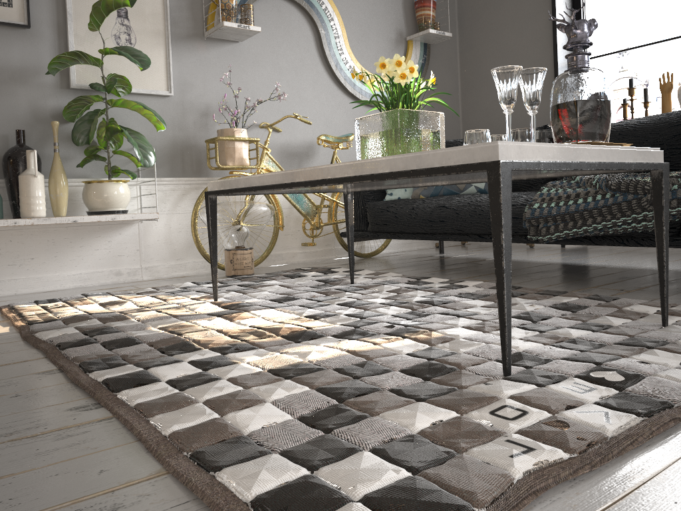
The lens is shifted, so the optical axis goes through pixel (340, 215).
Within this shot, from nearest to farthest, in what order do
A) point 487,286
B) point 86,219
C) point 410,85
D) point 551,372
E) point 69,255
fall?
point 551,372
point 410,85
point 487,286
point 86,219
point 69,255

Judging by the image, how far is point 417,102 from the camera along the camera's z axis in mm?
1966

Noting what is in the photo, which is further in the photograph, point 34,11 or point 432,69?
point 432,69

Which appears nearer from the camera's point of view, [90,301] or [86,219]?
[90,301]

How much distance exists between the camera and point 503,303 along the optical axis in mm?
1211

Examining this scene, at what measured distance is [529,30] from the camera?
4.53m

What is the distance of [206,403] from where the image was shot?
112cm

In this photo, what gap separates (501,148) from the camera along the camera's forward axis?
121 centimetres

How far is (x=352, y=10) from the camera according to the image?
14.5 feet

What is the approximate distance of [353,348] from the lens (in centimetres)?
148

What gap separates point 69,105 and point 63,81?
175 millimetres

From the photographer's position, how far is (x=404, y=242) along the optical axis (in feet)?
15.4

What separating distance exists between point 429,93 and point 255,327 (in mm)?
3508

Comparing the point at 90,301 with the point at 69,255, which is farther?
the point at 69,255

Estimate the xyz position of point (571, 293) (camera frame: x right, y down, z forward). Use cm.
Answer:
(87, 29, 221)

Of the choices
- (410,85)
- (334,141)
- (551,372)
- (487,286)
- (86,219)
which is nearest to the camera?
(551,372)

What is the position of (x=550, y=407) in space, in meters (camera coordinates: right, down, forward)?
(0.36, 0.33, 1.00)

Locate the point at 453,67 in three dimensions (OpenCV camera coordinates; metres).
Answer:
(0.98, -1.27, 5.08)

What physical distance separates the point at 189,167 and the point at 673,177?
262 centimetres

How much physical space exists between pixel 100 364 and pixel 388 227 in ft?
6.89

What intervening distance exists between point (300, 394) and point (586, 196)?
172 cm

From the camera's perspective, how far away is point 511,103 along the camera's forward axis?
1558mm

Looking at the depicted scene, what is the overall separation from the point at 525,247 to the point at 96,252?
120 inches
